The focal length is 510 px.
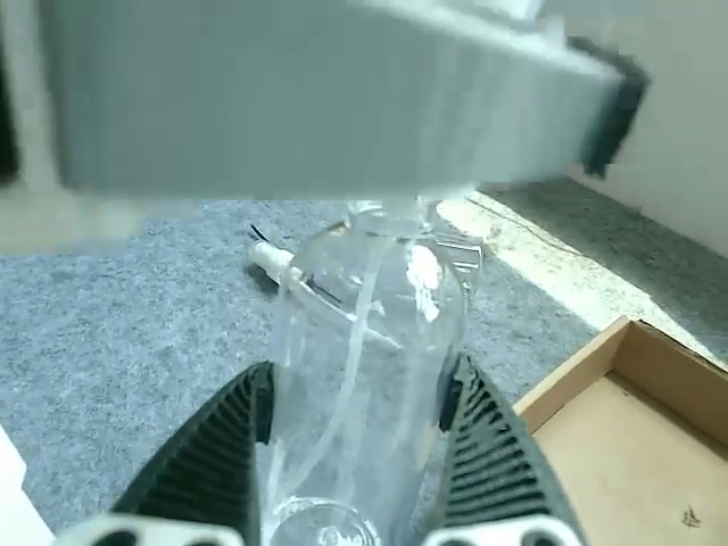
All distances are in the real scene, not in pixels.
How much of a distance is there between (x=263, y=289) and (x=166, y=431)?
11.7 cm

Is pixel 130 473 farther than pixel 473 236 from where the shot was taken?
No

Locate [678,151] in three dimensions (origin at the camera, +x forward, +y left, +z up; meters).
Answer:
(0.435, -0.255, 0.103)

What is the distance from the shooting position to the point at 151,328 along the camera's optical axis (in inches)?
12.34

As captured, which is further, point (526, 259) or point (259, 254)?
point (526, 259)

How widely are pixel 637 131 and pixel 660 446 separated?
0.965 ft

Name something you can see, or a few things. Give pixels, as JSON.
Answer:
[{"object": "clear plastic bottle", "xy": [370, 341]}]

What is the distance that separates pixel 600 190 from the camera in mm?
501

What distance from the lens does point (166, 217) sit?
1.327 feet

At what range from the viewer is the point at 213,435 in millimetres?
95

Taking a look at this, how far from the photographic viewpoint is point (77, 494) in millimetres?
232

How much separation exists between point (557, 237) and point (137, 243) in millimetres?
333

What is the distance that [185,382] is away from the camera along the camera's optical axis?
28.5 cm

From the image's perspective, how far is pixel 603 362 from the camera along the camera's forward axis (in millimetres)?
296

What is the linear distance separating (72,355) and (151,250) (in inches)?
4.01

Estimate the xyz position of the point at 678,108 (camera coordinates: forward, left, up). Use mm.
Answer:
(425, -249, 136)

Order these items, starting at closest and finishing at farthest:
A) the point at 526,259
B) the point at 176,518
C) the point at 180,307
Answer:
1. the point at 176,518
2. the point at 180,307
3. the point at 526,259

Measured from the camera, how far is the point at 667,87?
1.397 ft
